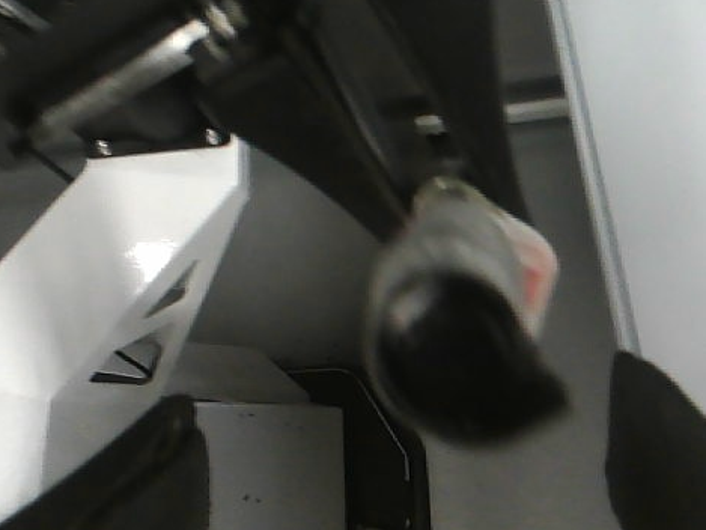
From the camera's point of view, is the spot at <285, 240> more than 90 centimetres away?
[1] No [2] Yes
2
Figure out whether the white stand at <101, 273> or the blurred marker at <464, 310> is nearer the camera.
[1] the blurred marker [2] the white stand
1
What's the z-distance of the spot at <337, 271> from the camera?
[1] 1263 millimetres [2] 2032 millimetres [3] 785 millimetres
1
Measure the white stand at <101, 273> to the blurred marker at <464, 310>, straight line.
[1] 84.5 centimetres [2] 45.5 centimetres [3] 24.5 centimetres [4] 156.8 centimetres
2
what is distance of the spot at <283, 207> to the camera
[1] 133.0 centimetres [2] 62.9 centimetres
1
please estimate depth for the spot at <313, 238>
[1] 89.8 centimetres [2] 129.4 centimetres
2
